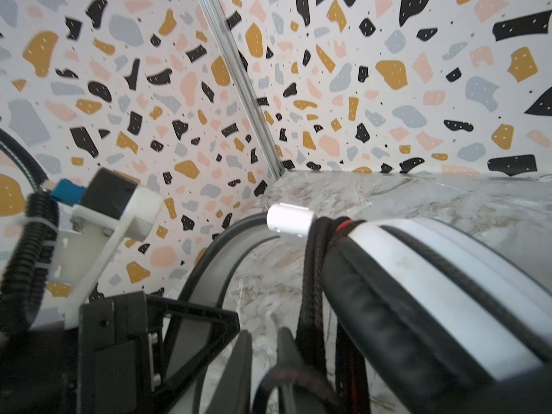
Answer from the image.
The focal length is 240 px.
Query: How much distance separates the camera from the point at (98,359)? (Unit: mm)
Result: 102
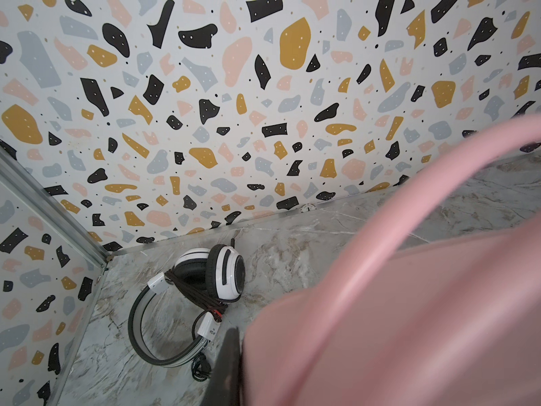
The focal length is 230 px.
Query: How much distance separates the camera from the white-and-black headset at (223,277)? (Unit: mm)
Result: 379
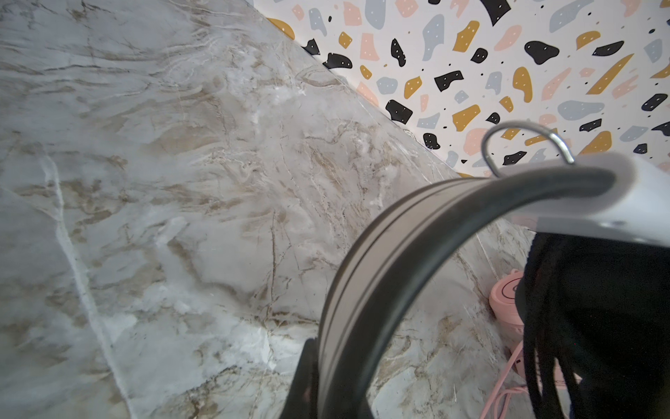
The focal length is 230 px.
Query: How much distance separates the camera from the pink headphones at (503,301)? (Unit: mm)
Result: 367
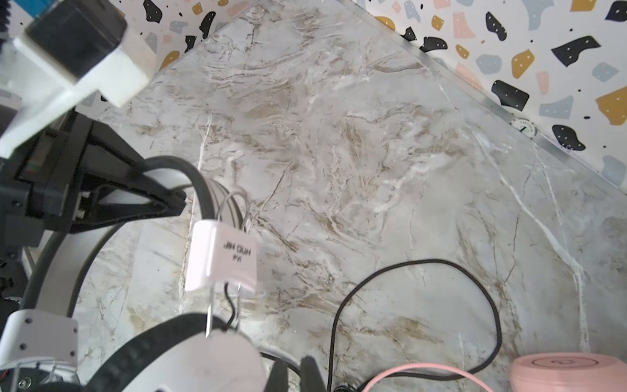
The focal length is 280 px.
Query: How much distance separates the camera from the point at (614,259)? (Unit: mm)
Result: 382
